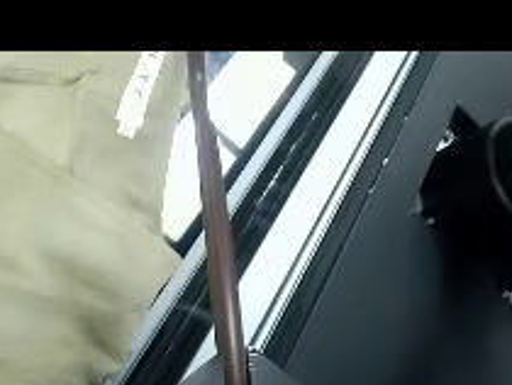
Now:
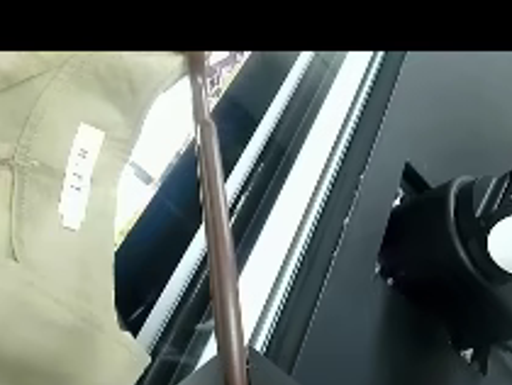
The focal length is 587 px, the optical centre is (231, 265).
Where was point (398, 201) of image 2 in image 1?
[443, 144]
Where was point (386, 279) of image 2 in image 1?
[427, 218]
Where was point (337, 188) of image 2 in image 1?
[380, 131]
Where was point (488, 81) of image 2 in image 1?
out of view
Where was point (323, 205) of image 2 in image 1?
[364, 147]
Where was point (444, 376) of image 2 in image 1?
[484, 314]
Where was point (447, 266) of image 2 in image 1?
[484, 204]
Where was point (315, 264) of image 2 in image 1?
[352, 200]
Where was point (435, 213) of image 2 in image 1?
[475, 152]
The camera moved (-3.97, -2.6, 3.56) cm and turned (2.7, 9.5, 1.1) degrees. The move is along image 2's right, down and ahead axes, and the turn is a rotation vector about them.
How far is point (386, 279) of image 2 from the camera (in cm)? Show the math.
Match in image 1: (427, 218)
Lens distortion: small
With the camera's turn undone = (427, 218) rotated by (-2.7, -9.5, -1.1) degrees = (323, 244)
Shift in x = 323 − 386 = -63 px
Pixels from centre = 323 − 231 = 92 px
Depth = (focal length × move right − pixels from centre × move ahead) / shift = (587 × (-3.97) − 92 × 3.56) / (-63) = (-2330.39 − 327.52) / (-63) = -2657.91 / (-63) = 42.2 cm
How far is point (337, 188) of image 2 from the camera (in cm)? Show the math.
Match in image 1: (380, 131)
Lens distortion: small
With the camera's turn undone = (380, 131) rotated by (-2.7, -9.5, -1.1) degrees = (277, 161)
Shift in x = 277 − 337 = -60 px
Pixels from centre = 277 − 231 = 46 px
Depth = (focal length × move right − pixels from centre × move ahead) / shift = (587 × (-3.97) − 46 × 3.56) / (-60) = (-2330.39 − 163.76) / (-60) = -2494.15 / (-60) = 41.6 cm
